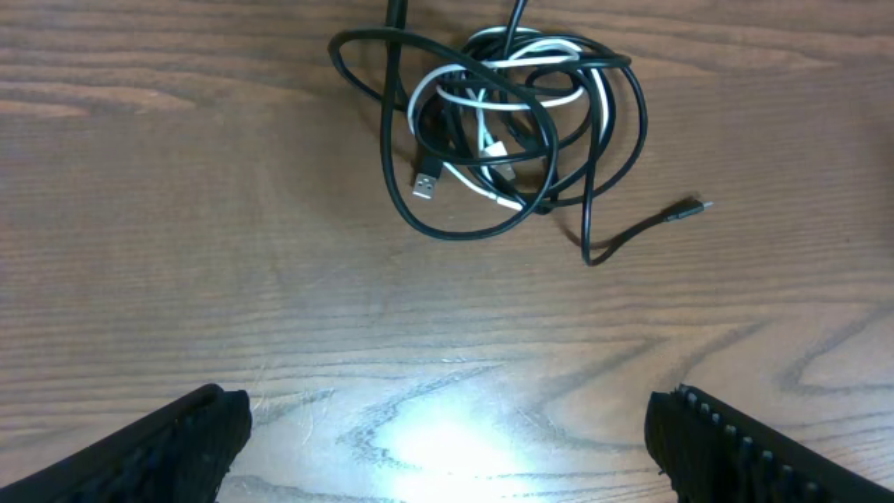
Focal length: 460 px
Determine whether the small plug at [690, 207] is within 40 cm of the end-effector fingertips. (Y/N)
Y.
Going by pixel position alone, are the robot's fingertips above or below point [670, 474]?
Above.
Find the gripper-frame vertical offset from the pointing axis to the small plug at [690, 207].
Down 3.6 cm.
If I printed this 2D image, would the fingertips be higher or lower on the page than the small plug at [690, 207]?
Lower.
